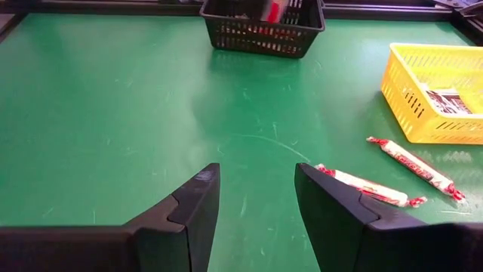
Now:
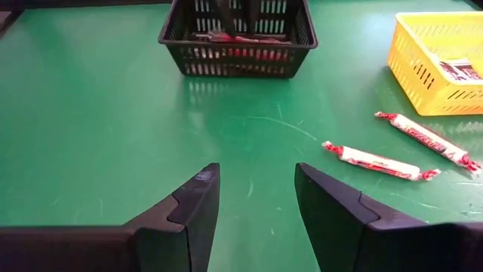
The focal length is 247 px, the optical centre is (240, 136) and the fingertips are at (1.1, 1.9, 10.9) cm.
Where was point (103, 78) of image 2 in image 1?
[103, 84]
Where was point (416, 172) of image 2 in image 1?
[403, 199]
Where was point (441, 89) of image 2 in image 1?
[431, 119]
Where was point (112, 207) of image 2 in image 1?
[104, 215]
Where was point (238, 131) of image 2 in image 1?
[234, 148]
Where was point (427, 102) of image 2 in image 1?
[417, 130]
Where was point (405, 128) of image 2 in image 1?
[395, 155]
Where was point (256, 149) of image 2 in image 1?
[251, 168]
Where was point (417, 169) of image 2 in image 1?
[405, 196]
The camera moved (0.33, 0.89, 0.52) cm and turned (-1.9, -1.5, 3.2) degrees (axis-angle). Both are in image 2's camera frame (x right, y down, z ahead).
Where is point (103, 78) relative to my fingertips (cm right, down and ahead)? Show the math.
Match in image 1: (103, 84)
Lens distortion: small
With the camera's turn undone = (103, 84) rotated by (1.9, 1.5, -3.2) degrees = (108, 84)
Shift in y = 84 - 78 = 6 px, too small to triangulate
Depth ≈ 28.5 cm
Right of the camera ≈ -16.1 cm
Down from the camera ≈ -6.8 cm
From the fingertips = (right, down, depth) - fingertips = (-16.1, -6.8, 28.5) - (1.1, 1.9, 10.9) = (-17.2, -8.7, 17.6) cm
Would the fingertips close on that exact spot? no
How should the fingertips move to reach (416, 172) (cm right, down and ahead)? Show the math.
Match in image 1: (403, 199)
Lens distortion: small
With the camera's turn undone = (403, 199) rotated by (1.9, 1.5, -3.2) degrees = (414, 182)
Shift in y = 182 - 172 = 10 px
Pixels from centre = 182 - 136 = 46 px
Depth = (focal length * move down - pixels from centre * move ahead) / shift = (247 * 0.89 - 46 * 0.52) / 10 = (219.83 - 23.92) / 10 = 195.91 / 10 = 19.6 cm
Right of the camera = (x - centre x) * depth / focal length = (416 - 240) * 19.6 / 247 = 14.0 cm
Down from the camera = (y - centre y) * depth / focal length = (172 - 136) * 19.6 / 247 = 2.9 cm
From the fingertips = (right, down, depth) - fingertips = (14.0, 2.9, 19.6) - (1.1, 1.9, 10.9) = (12.9, 1.0, 8.7) cm
Would the fingertips close on that exact spot? no
